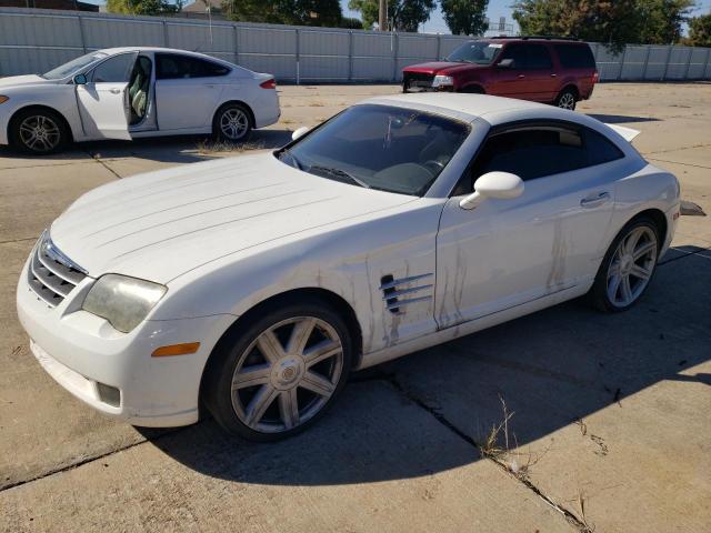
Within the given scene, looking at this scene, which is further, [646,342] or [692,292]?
[692,292]

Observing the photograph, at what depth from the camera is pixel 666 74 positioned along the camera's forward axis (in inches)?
1535

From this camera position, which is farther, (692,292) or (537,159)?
(692,292)

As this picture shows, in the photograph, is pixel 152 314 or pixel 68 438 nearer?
pixel 152 314

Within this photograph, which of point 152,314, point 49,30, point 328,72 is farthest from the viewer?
point 328,72

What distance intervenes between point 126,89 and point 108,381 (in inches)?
279

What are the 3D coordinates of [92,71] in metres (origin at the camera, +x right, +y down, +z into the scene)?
(-3.77, -2.80, 8.79)

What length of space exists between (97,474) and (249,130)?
8362 millimetres

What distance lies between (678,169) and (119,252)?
9.49 meters

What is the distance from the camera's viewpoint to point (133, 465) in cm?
271

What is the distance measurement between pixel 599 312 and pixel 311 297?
8.47 feet

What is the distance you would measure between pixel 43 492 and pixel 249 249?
1.31 m

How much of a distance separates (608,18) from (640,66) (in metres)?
3.84

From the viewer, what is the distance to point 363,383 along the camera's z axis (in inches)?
135

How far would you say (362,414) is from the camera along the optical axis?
3.14m

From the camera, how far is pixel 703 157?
11.0 meters

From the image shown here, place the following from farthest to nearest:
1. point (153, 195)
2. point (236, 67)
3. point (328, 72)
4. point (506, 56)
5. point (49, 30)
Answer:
1. point (328, 72)
2. point (49, 30)
3. point (506, 56)
4. point (236, 67)
5. point (153, 195)

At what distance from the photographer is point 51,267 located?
289cm

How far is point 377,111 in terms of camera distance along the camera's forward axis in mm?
4059

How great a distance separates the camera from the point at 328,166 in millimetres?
3693

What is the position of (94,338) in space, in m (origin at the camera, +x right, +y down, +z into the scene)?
(-1.06, 0.29, 2.48)

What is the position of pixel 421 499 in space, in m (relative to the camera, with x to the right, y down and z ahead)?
(0.28, 0.98, 2.58)

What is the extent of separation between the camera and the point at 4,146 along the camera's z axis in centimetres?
933
